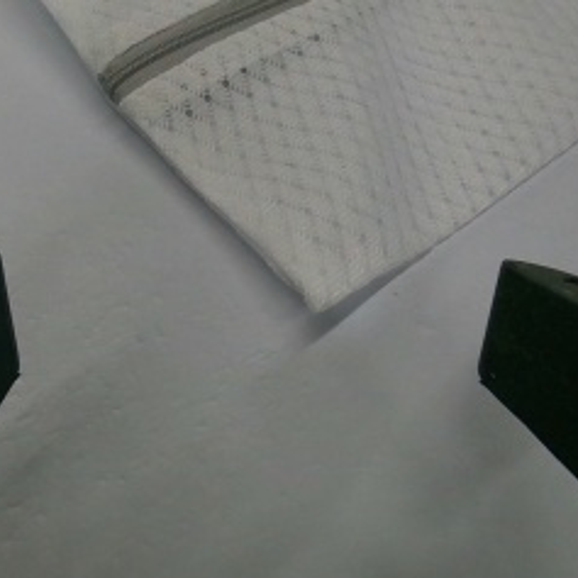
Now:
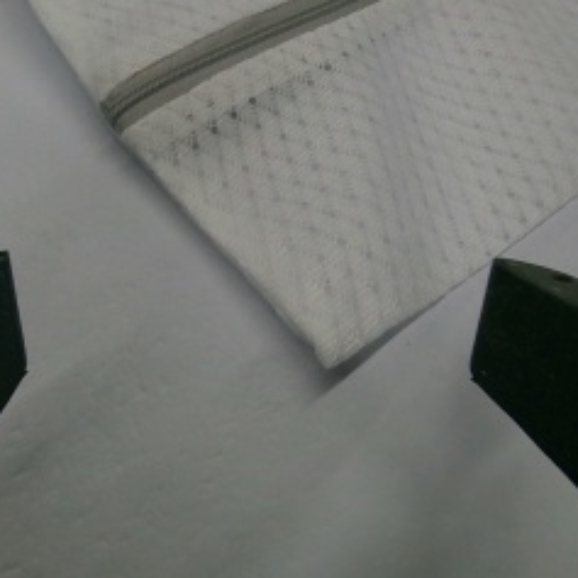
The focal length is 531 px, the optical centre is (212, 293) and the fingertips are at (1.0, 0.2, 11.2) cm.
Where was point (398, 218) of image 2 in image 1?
[385, 176]
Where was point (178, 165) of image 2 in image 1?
[172, 131]
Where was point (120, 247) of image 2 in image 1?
[118, 209]
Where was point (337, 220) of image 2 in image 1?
[325, 177]
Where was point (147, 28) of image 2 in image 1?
[143, 4]
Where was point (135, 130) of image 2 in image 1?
[131, 99]
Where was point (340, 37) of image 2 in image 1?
[328, 10]
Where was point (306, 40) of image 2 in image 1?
[295, 13]
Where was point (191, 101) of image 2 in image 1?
[185, 71]
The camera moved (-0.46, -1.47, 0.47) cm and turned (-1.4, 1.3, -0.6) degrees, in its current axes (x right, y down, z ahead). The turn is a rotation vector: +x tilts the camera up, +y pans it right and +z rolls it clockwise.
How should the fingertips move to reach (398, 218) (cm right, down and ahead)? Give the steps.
In image 1: (385, 176)
Lens distortion: small
Corrected for the turn = (385, 176) rotated by (1.4, -1.3, 0.6) degrees = (374, 165)
Shift in y = 165 − 218 = -53 px
Pixels from centre = 165 − 293 = -128 px
Depth = (focal length × move down − pixels from centre × move ahead) / shift = (531 × (-1.47) − (-128) × 0.47) / (-53) = (-780.57 − (-60.16)) / (-53) = -720.41 / (-53) = 13.6 cm
Right of the camera = (x − centre x) × depth / focal length = (398 − 212) × 13.6 / 531 = 4.8 cm
Down from the camera = (y − centre y) × depth / focal length = (218 − 293) × 13.6 / 531 = -1.9 cm
Offset = (right, down, depth) − fingertips = (4.8, -1.9, 13.6) − (1.0, 0.2, 11.2) = (3.8, -2.1, 2.4) cm
Between the fingers? no
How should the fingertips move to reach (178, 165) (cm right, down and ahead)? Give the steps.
In image 1: (172, 131)
Lens distortion: small
Corrected for the turn = (172, 131) rotated by (1.4, -1.3, 0.6) degrees = (161, 116)
Shift in y = 116 − 165 = -49 px
Pixels from centre = 116 − 293 = -177 px
Depth = (focal length × move down − pixels from centre × move ahead) / shift = (531 × (-1.47) − (-177) × 0.47) / (-49) = (-780.57 − (-83.19)) / (-49) = -697.38 / (-49) = 14.2 cm
Right of the camera = (x − centre x) × depth / focal length = (178 − 212) × 14.2 / 531 = -0.9 cm
Down from the camera = (y − centre y) × depth / focal length = (165 − 293) × 14.2 / 531 = -3.4 cm
Offset = (right, down, depth) − fingertips = (-0.9, -3.4, 14.2) − (1.0, 0.2, 11.2) = (-1.9, -3.6, 3.0) cm
Between the fingers? no
